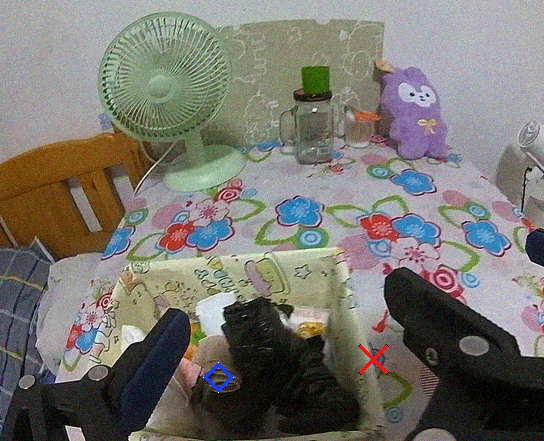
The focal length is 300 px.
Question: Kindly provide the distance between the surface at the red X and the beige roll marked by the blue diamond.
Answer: ~6.0 in

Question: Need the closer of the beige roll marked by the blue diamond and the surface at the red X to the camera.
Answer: the beige roll marked by the blue diamond

